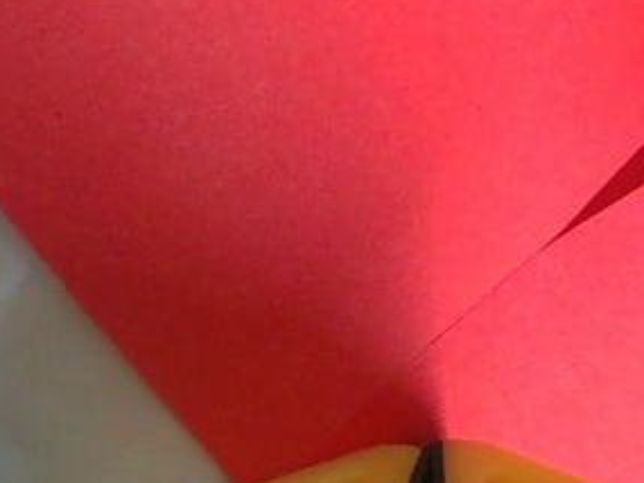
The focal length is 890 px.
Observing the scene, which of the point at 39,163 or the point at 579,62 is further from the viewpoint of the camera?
the point at 579,62

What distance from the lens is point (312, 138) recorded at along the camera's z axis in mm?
72

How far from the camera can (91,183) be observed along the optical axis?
64 mm

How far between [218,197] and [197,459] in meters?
0.024

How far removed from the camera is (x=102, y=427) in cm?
7.3

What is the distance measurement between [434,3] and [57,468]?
0.048 m

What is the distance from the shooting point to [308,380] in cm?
8.2

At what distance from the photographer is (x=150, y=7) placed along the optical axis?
0.061m

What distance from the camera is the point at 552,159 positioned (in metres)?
0.087

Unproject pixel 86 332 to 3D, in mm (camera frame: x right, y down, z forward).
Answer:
(-17, 7, 69)

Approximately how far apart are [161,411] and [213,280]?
0.012 m

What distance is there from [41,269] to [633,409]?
78mm

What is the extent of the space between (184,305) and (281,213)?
0.035 ft

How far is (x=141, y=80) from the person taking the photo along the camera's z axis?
63mm

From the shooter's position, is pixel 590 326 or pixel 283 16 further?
pixel 590 326

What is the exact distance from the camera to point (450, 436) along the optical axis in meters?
0.095

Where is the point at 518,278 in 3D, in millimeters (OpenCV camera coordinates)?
(20, 4, 91)

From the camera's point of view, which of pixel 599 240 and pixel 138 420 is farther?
pixel 599 240

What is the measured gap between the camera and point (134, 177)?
0.216 feet

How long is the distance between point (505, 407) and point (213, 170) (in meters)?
0.047

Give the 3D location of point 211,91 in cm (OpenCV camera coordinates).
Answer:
(-0.8, -1.1, 6.6)
